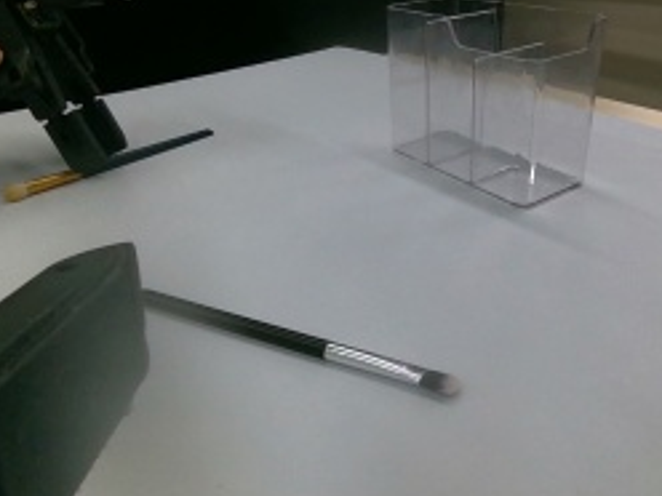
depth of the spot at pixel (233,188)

approx. 38.0 centimetres

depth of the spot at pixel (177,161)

approx. 42.6 centimetres

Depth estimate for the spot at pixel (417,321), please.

approx. 24.8 centimetres

